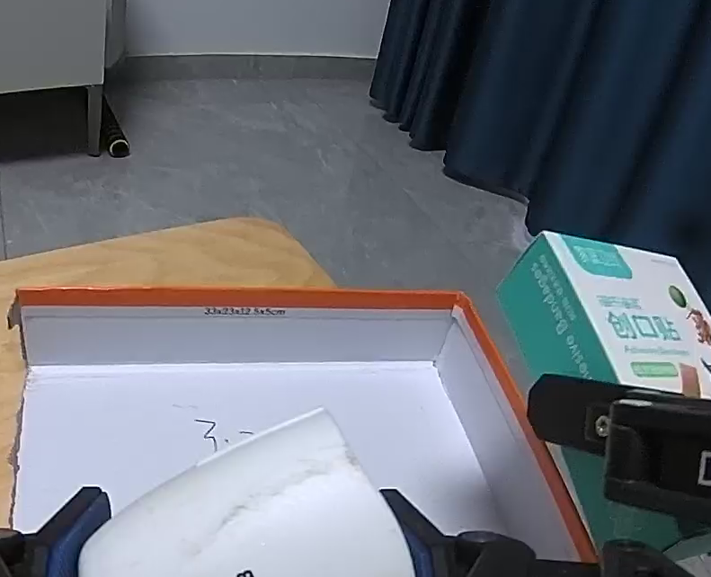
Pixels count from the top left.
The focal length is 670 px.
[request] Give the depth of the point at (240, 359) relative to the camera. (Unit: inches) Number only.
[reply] 12.9
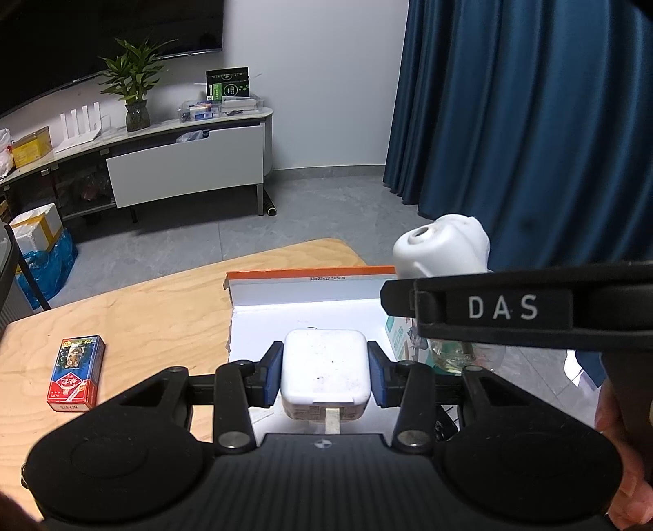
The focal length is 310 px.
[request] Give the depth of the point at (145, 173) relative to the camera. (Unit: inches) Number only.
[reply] 34.7
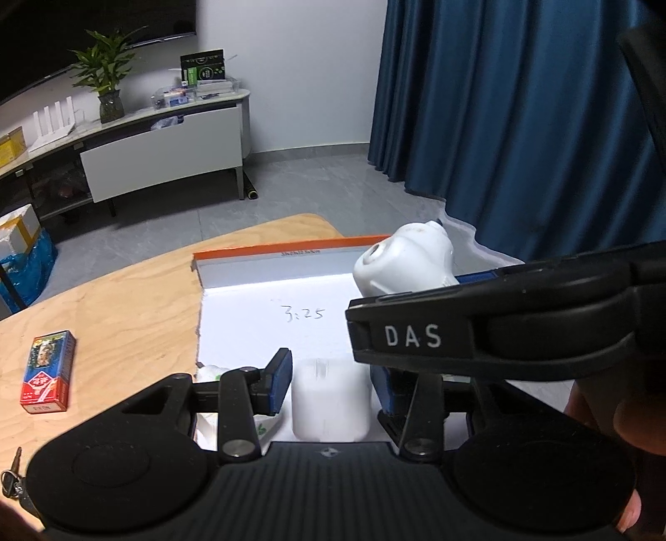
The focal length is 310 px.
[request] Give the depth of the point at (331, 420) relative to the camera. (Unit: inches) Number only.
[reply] 4.7
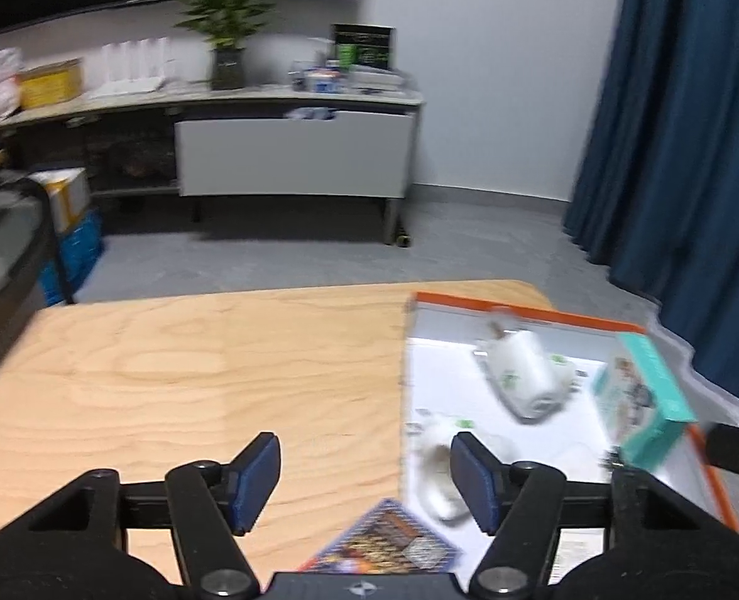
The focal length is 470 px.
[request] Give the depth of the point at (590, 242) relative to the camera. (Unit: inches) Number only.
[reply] 58.9
